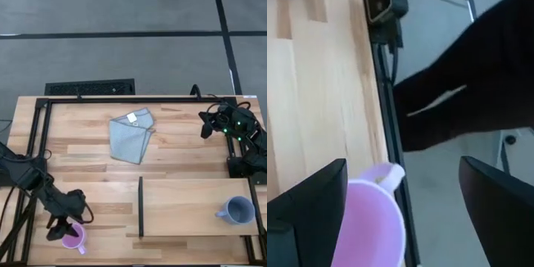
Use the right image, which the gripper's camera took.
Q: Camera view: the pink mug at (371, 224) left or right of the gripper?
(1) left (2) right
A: 1
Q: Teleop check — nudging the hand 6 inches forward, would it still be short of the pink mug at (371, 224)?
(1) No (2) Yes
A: 1
